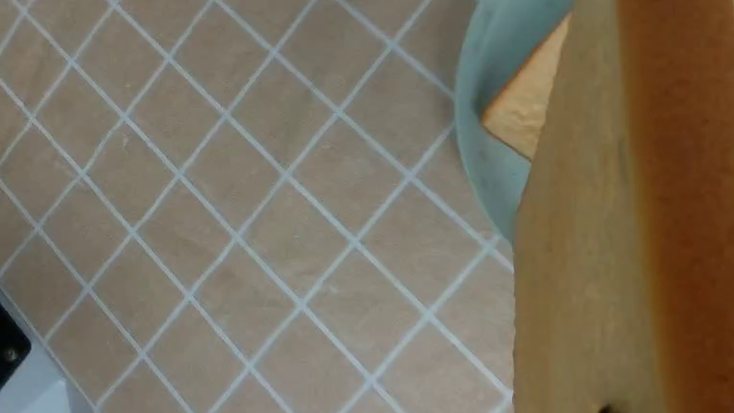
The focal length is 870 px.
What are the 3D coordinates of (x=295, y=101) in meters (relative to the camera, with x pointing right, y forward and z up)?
(-0.036, 0.441, 0.052)

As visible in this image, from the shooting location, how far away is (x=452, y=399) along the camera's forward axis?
14.84 inches

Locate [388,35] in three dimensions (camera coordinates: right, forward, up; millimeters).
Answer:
(10, 428, 82)

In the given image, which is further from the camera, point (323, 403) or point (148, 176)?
point (148, 176)

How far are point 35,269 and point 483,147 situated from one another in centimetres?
26.5

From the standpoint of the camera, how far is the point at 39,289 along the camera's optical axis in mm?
483

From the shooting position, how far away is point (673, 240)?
0.09m

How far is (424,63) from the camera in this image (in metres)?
0.42

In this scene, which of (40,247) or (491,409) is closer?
(491,409)

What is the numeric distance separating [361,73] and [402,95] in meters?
0.03

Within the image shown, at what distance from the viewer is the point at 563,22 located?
1.230 ft

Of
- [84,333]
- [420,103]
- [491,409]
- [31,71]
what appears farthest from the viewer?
[31,71]

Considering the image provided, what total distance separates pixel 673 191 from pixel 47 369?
0.46m

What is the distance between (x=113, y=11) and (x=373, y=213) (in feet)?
0.68

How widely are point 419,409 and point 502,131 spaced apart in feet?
0.41

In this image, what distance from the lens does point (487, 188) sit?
1.257ft

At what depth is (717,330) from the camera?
0.08 meters

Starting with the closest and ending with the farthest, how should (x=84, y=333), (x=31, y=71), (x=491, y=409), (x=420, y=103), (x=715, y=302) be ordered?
1. (x=715, y=302)
2. (x=491, y=409)
3. (x=420, y=103)
4. (x=84, y=333)
5. (x=31, y=71)

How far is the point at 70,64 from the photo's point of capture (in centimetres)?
50.6

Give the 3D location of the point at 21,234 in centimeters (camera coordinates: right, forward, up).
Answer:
(-19.9, 49.6, -1.6)

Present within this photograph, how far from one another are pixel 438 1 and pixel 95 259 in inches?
8.86

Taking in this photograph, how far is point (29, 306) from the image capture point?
0.48 meters

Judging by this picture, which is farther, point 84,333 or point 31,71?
point 31,71
